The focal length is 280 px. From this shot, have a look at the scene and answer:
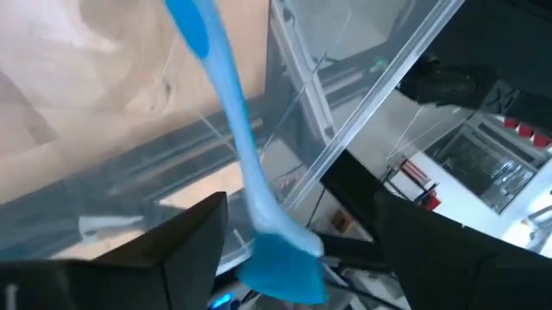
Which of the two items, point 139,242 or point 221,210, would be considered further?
point 221,210

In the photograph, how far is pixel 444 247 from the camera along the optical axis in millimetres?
69

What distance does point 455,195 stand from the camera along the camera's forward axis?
4942 millimetres

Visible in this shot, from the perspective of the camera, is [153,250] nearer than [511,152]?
Yes

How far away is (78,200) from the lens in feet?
0.843

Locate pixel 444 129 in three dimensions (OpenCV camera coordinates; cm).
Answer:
(305.5, -51.5, 509.4)

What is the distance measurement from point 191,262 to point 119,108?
202mm

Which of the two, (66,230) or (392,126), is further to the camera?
(392,126)

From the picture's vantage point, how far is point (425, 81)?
1.295ft

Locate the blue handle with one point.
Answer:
[226, 102]

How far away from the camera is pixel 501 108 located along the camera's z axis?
36.9 centimetres

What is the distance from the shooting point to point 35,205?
235 millimetres

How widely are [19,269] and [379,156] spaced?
4.797 m

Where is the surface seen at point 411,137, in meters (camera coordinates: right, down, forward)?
(2.330, -0.354, 4.853)

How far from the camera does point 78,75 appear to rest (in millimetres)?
192

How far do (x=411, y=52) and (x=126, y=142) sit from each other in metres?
0.242

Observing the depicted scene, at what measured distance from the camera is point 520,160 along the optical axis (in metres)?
4.607

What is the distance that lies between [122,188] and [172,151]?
0.062 m
